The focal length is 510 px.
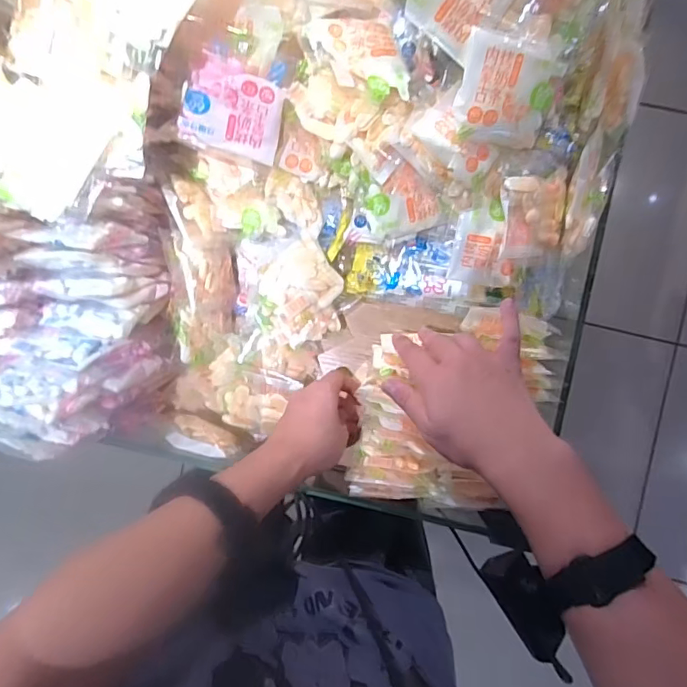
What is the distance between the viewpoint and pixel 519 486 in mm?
355

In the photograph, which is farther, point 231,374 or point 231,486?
point 231,374

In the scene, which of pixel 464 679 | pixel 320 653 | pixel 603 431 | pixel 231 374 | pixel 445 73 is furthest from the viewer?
pixel 464 679

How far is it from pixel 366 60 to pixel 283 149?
0.340 feet

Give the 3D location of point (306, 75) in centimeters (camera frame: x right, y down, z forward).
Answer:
(-3.2, -23.3, 44.2)

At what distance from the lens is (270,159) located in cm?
46.2

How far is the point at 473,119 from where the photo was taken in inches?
16.78

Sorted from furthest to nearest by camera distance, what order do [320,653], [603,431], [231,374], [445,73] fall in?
[603,431]
[231,374]
[445,73]
[320,653]

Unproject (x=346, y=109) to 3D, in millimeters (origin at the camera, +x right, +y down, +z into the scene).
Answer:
(3, -206, 449)

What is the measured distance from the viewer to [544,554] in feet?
1.115

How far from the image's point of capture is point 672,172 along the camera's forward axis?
4.406 feet

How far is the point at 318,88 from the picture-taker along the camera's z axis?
1.457ft

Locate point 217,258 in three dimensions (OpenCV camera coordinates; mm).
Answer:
(-129, -87, 520)

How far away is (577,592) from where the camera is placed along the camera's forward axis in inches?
12.82

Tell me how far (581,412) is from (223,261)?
116.7cm

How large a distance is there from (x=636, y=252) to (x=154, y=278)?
1.404 metres

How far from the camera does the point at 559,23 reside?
407 mm

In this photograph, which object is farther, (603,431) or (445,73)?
(603,431)

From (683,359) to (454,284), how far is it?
51.57 inches

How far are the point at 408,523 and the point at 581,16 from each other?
53.1 cm

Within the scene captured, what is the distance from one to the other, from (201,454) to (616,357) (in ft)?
3.969

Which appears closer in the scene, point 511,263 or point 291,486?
point 291,486

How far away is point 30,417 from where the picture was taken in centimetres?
42.3
